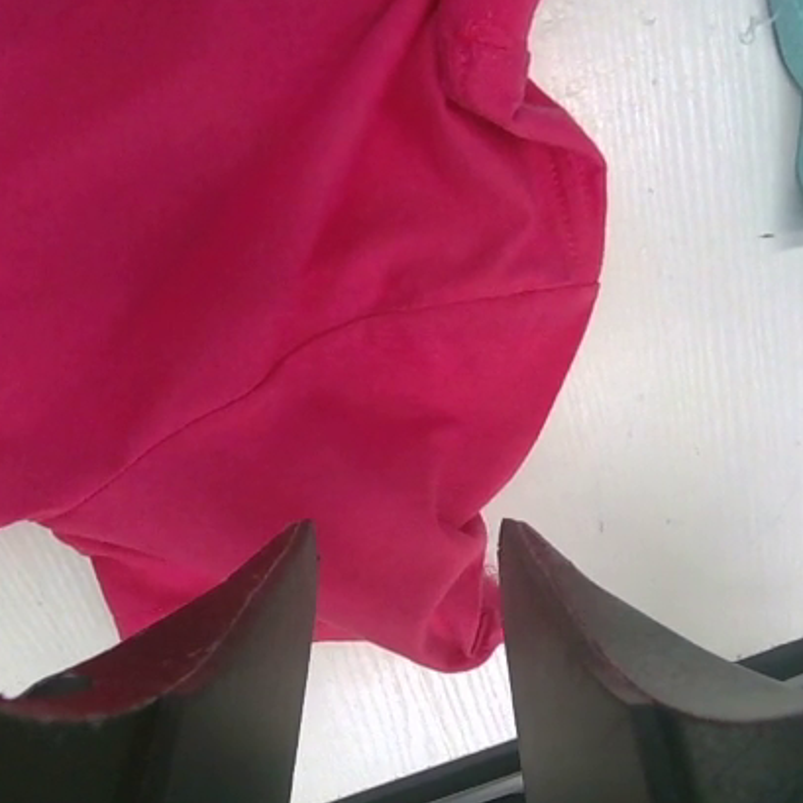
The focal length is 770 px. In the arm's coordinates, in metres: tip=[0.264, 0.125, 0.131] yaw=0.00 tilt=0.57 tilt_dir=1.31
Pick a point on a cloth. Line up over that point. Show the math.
Cloth: pixel (177, 264)
Where the gripper would land: (354, 394)
Gap right in the image ≈ -0.052 m
Gap up in the image ≈ 0.043 m
Image right, in the arm's axes = (cos(yaw), sin(yaw)) = (cos(0.00), sin(0.00)) = (1.000, 0.000)
Image up, in the arm's axes = (-sin(yaw), cos(yaw)) = (0.000, 1.000)
Move = gap right × image right + gap up × image up = -0.052 × (1.000, 0.000) + 0.043 × (0.000, 1.000) = (-0.052, 0.043) m
New position = tip + move = (0.264, 0.125) + (-0.052, 0.043) = (0.212, 0.168) m
Distance to move = √((-0.052)² + 0.043²) = 0.067 m
Lined up before moving (within 0.02 m)? 0.067 ≥ 0.02, so no
